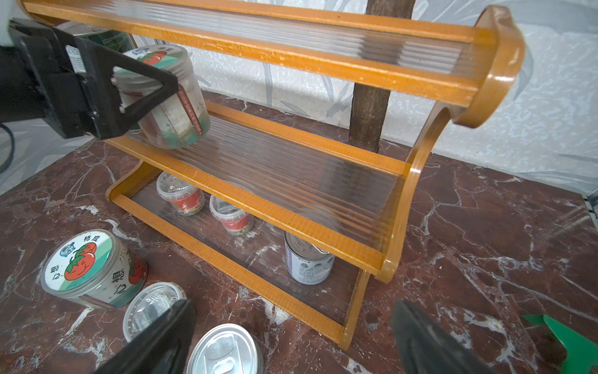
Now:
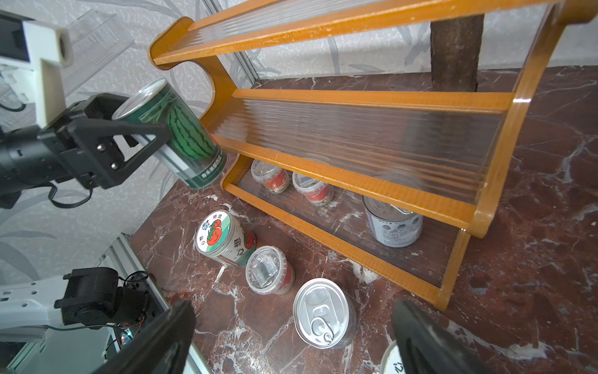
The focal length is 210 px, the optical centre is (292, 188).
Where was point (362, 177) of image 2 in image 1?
[289, 213]
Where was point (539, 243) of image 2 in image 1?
[411, 282]
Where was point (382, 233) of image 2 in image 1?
[298, 270]
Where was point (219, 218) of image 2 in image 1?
[93, 241]
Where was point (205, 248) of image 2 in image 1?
[58, 284]
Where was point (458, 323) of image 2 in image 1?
[356, 360]
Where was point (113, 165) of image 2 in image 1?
moved
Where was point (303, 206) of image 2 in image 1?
[217, 233]
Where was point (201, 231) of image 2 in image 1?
[58, 257]
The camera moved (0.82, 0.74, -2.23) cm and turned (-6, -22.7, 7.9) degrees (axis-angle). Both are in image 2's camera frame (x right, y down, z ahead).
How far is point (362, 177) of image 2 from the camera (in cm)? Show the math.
Same point in image 1: (289, 213)
Lens distortion: small
Without the rotation = (289, 213) rotated by (6, 22.7, -7.9) degrees = (378, 186)
Parallax in x = 378 - 362 = 16 px
Pixels from centre = 378 - 292 = 86 px
Depth = (focal length · move right - pixels from centre · move ahead) / parallax = (210 · 0.82 - 86 · (-2.23)) / 16 = (172.2 - (-191.78)) / 16 = 363.98 / 16 = 22.7 cm
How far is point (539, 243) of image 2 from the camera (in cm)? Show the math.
Same point in image 1: (411, 282)
Lens distortion: small, but non-square pixels can throw off triangulation
Depth ≈ 26.3 cm
